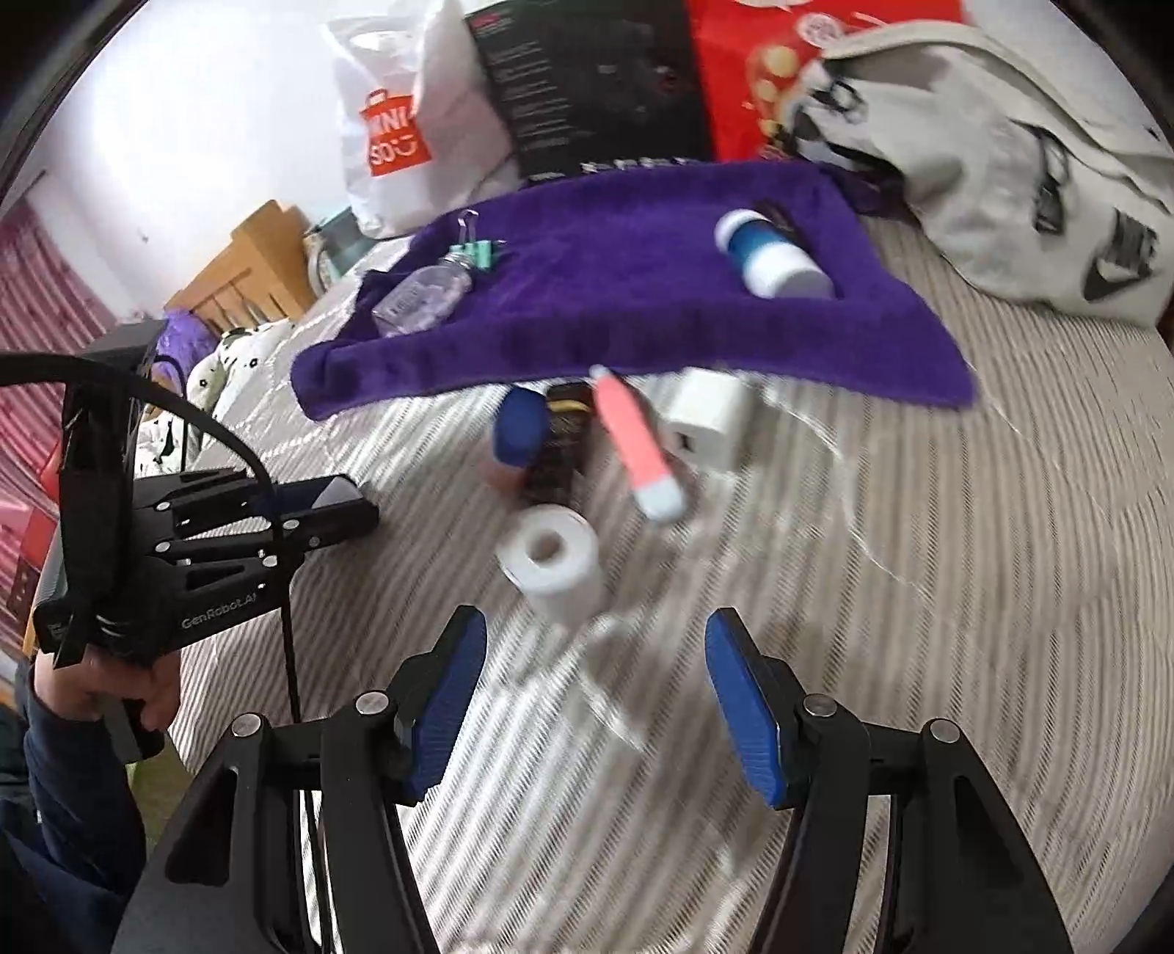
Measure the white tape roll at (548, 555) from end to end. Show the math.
Actual size ≈ 4.1 cm
Edges: (518, 515), (599, 610)
Size in the image = √((599 − 518)² + (610 − 515)²) = 125 px
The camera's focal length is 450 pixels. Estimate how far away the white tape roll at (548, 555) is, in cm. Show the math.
Distance = focal length × actual size ÷ size in the image = 450 × 4.1 ÷ 125 = 14.8 cm
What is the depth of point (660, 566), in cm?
15.6
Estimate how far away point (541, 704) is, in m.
0.139
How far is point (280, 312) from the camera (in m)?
0.869
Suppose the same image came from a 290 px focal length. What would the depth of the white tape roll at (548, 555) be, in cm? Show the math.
Distance = focal length × actual size ÷ size in the image = 290 × 4.1 ÷ 125 = 9.5 cm
